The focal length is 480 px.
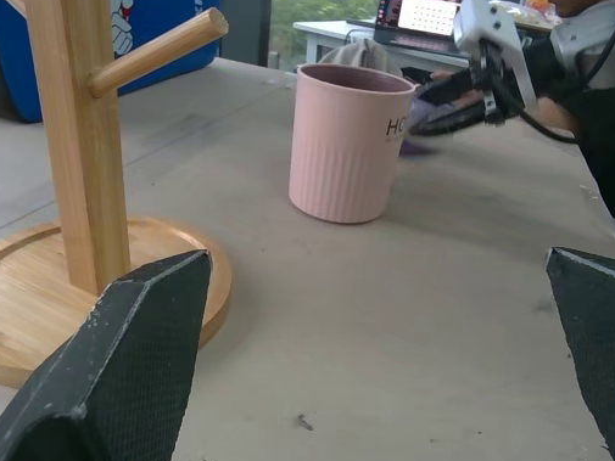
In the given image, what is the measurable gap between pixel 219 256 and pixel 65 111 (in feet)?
0.35

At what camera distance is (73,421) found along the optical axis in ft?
0.18

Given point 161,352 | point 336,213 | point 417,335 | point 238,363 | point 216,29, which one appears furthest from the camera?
point 336,213

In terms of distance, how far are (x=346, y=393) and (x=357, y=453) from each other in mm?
29

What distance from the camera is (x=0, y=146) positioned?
38.2cm

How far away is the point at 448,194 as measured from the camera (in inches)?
15.67

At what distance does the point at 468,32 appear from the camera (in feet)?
1.18

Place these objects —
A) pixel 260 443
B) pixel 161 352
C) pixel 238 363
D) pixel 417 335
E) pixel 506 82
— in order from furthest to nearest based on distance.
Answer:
1. pixel 506 82
2. pixel 417 335
3. pixel 238 363
4. pixel 260 443
5. pixel 161 352

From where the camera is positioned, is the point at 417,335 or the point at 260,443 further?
the point at 417,335

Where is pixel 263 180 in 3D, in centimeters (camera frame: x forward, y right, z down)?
(38.1, -3.4, -3.9)

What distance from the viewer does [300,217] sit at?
33.6 centimetres

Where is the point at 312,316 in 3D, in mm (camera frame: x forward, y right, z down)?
(245, 3, 44)

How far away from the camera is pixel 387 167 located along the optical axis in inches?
12.70

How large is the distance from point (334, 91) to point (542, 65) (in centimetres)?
20.5

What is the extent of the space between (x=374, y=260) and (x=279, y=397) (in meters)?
0.12

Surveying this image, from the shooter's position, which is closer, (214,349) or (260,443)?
(260,443)

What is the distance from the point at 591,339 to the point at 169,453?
76mm

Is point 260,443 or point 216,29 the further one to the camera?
point 260,443

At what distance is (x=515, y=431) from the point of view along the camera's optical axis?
19.3cm

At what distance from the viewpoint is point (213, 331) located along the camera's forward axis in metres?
0.22

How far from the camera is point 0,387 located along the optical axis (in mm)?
191

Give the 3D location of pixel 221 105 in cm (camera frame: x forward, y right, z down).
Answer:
(54.3, -9.6, -14.0)

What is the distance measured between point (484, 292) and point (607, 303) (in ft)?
0.68
